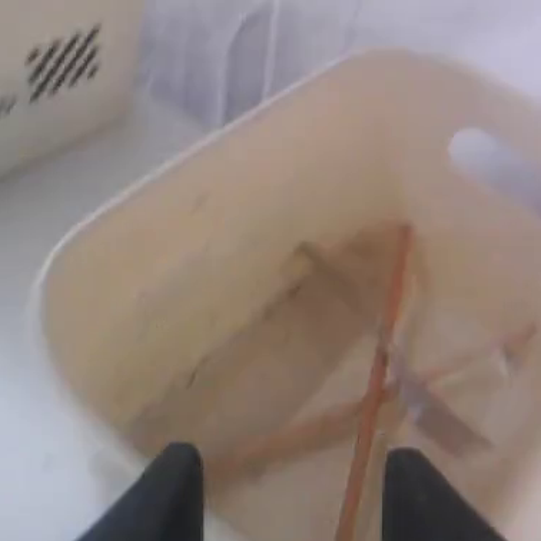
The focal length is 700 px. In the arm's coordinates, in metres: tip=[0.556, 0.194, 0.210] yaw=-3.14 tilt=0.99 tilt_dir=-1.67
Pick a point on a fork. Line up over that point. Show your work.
Fork: pixel (434, 407)
Where the gripper would land: below the picture
Offset right in the picture ≈ 0.116 m
Offset up in the picture ≈ 0.138 m
Picture right, in the arm's axes = (cos(yaw), sin(yaw)) = (cos(-3.14), sin(-3.14)) = (-1.000, -0.002)
Picture up, in the arm's axes = (-sin(yaw), cos(yaw)) = (0.002, -1.000)
Move = offset right × picture right + offset up × picture up = 0.116 × (-1.000, -0.002) + 0.138 × (0.002, -1.000) = (-0.116, -0.138) m
New position = tip + move = (0.556, 0.194) + (-0.116, -0.138) = (0.440, 0.056) m
Distance to move = √((-0.116)² + (-0.138)²) = 0.180 m
Lined up to begin with (within 0.02 m)? 0.180 ≥ 0.02, so no
